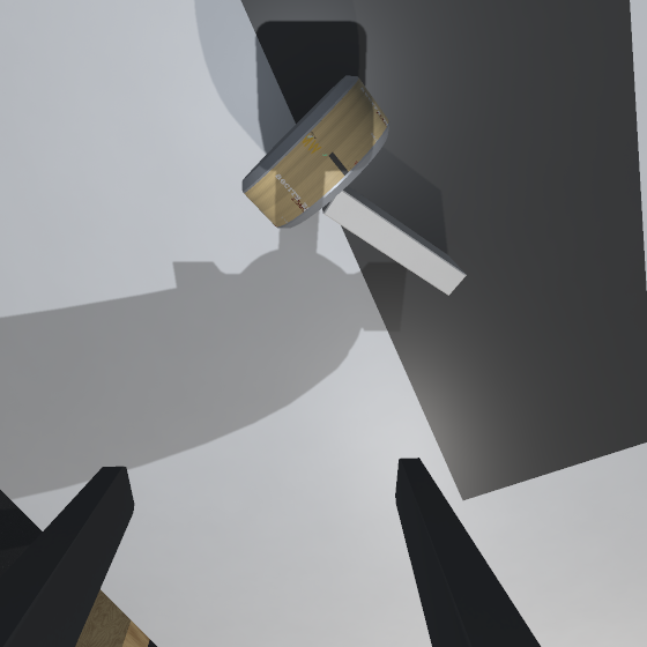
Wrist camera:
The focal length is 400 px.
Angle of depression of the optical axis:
61 deg
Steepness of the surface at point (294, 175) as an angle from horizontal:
14 deg
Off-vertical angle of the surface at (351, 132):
57 deg
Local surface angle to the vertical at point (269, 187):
55 deg
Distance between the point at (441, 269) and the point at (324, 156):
11.8cm
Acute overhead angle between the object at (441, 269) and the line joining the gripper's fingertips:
32 deg
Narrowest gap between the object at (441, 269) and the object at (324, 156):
0.6cm
